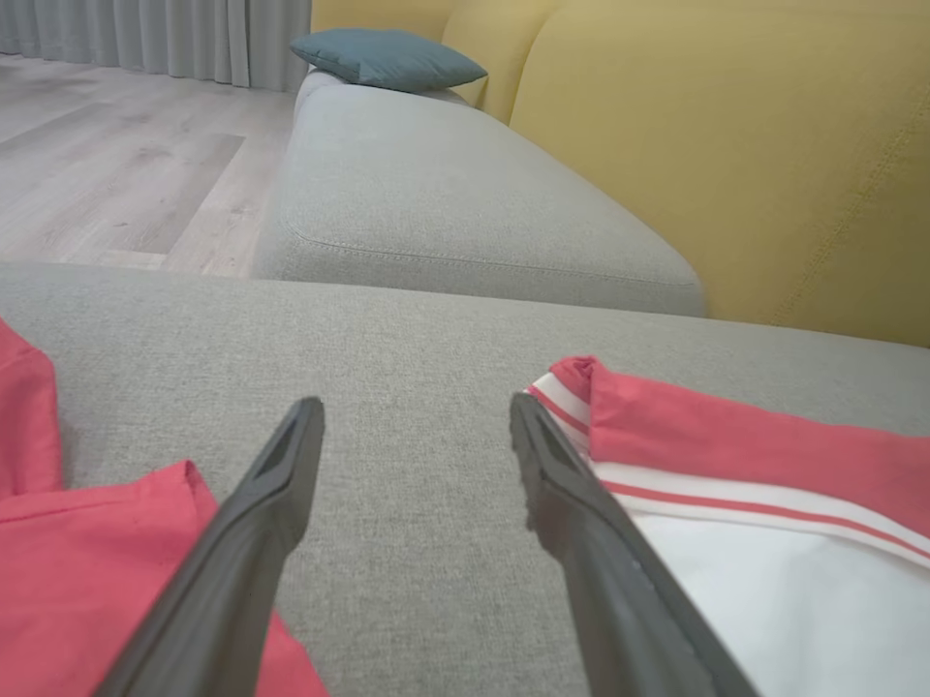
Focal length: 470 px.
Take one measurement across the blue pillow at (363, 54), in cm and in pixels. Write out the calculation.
Real size ≈ 64.3 cm
Edges: (292, 43), (487, 74)
Size in pixels = √((487 − 292)² + (74 − 43)²) = 197 px
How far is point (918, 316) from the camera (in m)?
0.563
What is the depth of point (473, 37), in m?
1.770
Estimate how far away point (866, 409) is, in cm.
29.2
